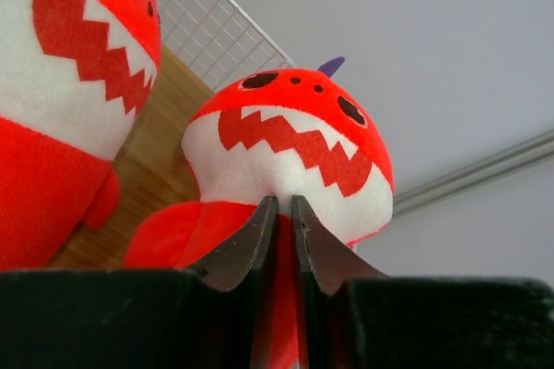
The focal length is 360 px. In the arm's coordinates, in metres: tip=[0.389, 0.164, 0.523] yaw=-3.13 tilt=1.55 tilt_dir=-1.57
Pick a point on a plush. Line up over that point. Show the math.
Plush: pixel (80, 37)
Going straight down, the gripper lands at: (284, 200)
Error right in the image ~ -0.091 m
Error up in the image ~ 0.033 m
Image right, in the arm's axes = (cos(yaw), sin(yaw)) = (cos(-3.13), sin(-3.13)) = (-1.000, -0.012)
Image up, in the arm's axes = (-sin(yaw), cos(yaw)) = (0.012, -1.000)
Move = error right * image right + error up * image up = -0.091 * (-1.000, -0.012) + 0.033 * (0.012, -1.000) = (0.091, -0.032) m
Target = tip + move = (0.389, 0.164) + (0.091, -0.032) = (0.480, 0.132) m
Length of the move = sqrt(0.091**2 + (-0.032)**2) = 0.096 m
Lined up before moving (within 0.02 m)? 0.096 >= 0.02, so no
